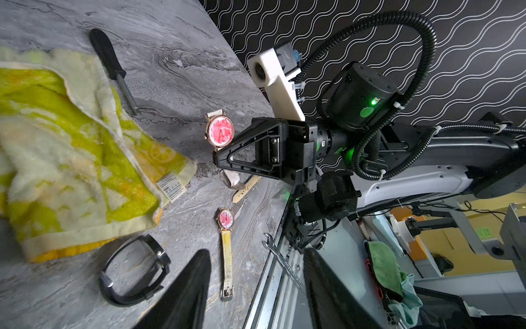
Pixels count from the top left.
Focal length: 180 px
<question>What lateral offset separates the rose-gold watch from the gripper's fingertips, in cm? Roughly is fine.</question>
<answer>About 4 centimeters left, I think.</answer>
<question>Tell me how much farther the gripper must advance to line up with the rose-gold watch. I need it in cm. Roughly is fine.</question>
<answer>That'd be 11 centimeters.</answer>
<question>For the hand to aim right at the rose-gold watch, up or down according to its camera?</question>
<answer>Up, in the camera frame.</answer>
